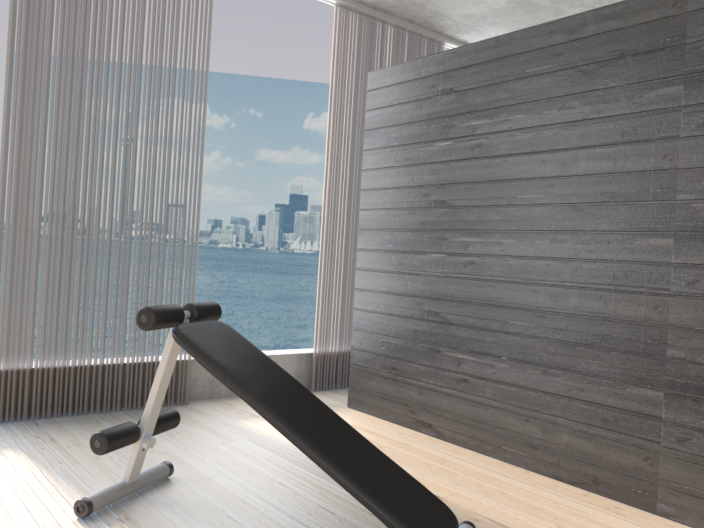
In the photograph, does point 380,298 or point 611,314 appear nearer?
point 611,314

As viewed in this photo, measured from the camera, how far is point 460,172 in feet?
11.5

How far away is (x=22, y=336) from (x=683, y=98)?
10.8ft

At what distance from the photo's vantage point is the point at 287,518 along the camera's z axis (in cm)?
237

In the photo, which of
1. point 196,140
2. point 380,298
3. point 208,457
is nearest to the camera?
point 208,457

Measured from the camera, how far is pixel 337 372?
4.69m

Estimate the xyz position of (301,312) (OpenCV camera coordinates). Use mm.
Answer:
(-2577, 2463, 33372)

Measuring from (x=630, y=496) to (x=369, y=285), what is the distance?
1.89 metres

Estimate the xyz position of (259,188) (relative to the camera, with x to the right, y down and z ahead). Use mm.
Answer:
(-4703, -3850, 32913)

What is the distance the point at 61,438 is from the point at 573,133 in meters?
2.81

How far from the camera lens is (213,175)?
107 feet

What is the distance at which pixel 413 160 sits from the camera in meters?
3.79

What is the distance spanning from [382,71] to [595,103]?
59.7 inches

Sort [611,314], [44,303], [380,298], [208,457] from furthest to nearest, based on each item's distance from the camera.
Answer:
[380,298], [44,303], [208,457], [611,314]

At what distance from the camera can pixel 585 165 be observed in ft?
9.62

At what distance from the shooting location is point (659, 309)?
265 cm

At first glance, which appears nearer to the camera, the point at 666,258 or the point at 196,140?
the point at 666,258

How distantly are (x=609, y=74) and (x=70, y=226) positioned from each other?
110 inches

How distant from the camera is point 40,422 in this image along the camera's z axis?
11.1ft

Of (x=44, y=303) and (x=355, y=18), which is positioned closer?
(x=44, y=303)

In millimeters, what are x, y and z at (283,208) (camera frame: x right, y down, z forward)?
(-3495, -2824, 33103)

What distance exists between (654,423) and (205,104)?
2.96 metres

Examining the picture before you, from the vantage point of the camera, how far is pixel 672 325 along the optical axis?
261 centimetres
